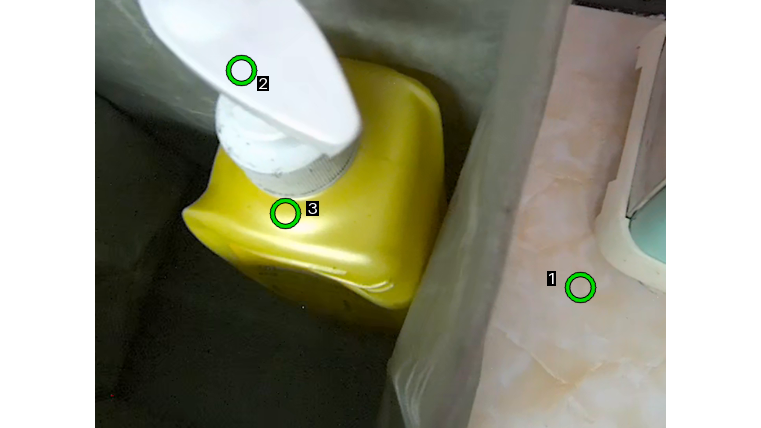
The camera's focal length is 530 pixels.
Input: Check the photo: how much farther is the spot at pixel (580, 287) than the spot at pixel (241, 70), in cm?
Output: 24.6 cm
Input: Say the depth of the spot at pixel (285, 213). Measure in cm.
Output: 16.5 cm
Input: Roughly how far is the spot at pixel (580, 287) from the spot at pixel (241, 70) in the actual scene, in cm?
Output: 30.4 cm
